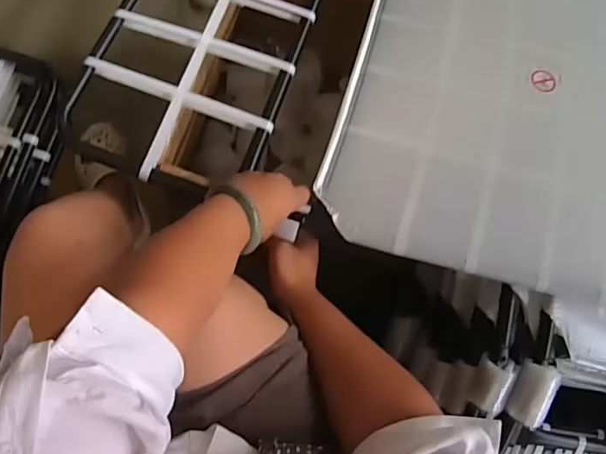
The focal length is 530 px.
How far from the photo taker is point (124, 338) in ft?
0.983

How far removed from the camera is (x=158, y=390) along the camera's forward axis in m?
0.317

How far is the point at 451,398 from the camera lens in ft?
1.963

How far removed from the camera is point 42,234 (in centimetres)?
46.8

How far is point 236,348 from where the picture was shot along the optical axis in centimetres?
48.3

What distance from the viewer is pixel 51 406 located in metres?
0.237

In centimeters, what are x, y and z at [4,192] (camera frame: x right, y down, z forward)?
(-45.1, -4.7, 72.0)

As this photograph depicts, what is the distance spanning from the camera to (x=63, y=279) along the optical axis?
1.464ft

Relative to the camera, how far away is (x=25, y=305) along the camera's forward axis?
0.448m

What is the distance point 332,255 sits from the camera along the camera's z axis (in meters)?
0.894
